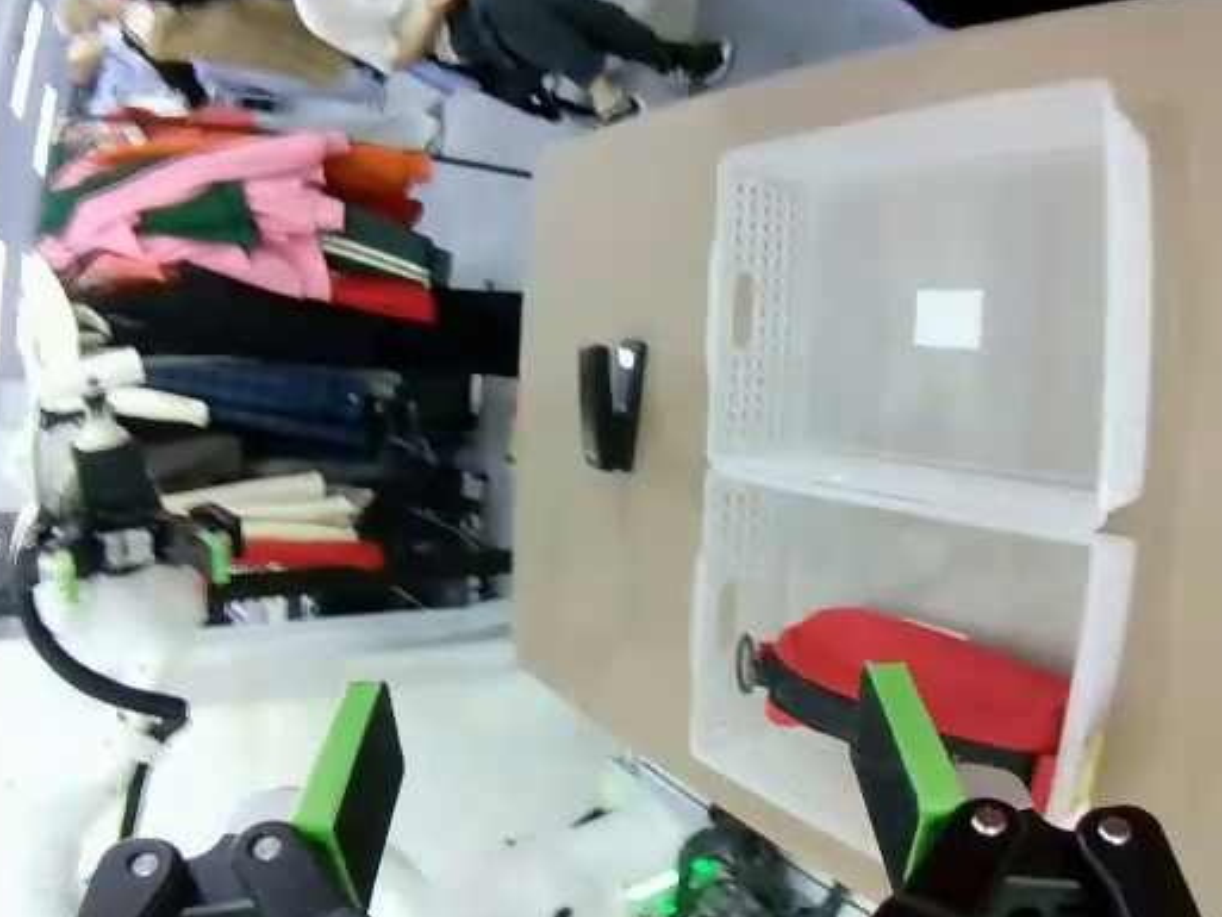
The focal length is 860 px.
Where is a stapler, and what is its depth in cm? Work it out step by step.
Position in the image: (608, 403)
Edges: (612, 346), (612, 470)
Size in the image = 470 - 346 = 124 px
Physical size: about 12.0 cm
Depth = focal length * physical size / size in the image = 860 * 12.0 / 124 = 83.2 cm
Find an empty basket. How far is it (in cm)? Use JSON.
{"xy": [923, 298], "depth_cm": 51.6}
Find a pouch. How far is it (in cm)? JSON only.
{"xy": [975, 694], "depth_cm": 41.0}
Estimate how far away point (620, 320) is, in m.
0.805
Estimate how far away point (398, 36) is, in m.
1.939
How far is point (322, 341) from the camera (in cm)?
177.3
